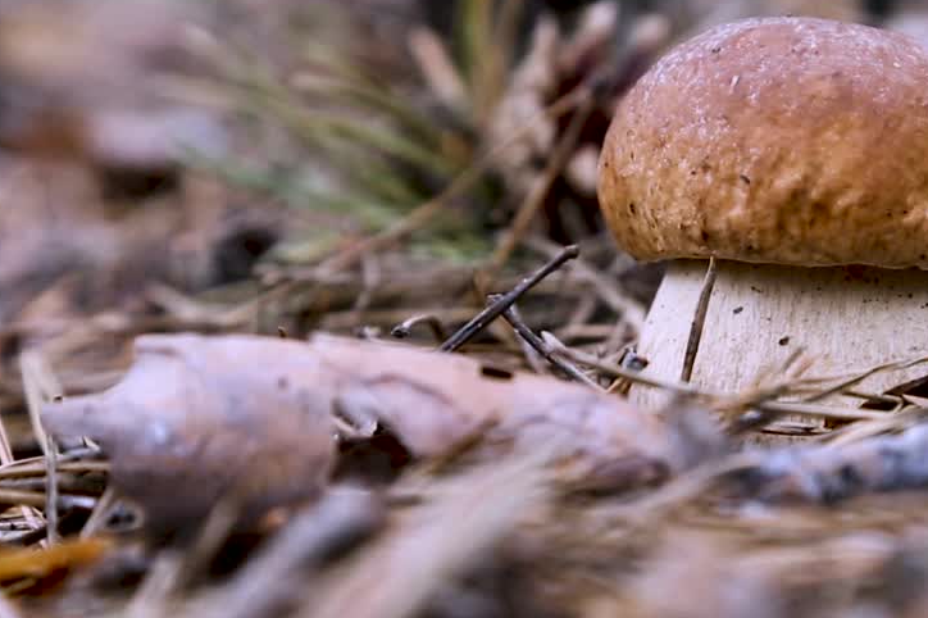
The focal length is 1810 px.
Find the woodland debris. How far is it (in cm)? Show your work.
Position in the image: (368, 385)
Edge pixels: (42, 419), (717, 449)
Size in the image = √((717 − 42)² + (449 − 419)²) = 676 px
Real size ≈ 8.4 cm
Distance = focal length × real size ÷ size in the image = 1810 × 8.4 ÷ 676 = 22.5 cm
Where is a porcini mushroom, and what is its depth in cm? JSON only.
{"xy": [815, 199], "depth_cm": 25.6}
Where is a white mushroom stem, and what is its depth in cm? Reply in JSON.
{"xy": [810, 326], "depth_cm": 27.3}
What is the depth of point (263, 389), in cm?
22.4
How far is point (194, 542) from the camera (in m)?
0.214
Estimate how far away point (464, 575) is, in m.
0.193
